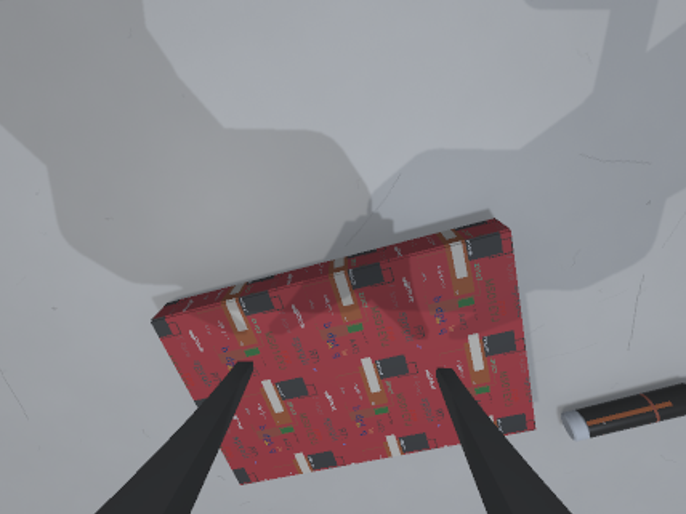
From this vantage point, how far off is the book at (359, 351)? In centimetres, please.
18.6 cm
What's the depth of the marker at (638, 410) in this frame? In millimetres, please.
206 mm
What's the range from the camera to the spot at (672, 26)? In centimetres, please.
14.5 cm
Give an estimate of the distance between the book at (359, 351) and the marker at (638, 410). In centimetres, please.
16.8 cm
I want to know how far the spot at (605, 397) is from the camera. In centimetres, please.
21.9 cm
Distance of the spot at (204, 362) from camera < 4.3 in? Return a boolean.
false
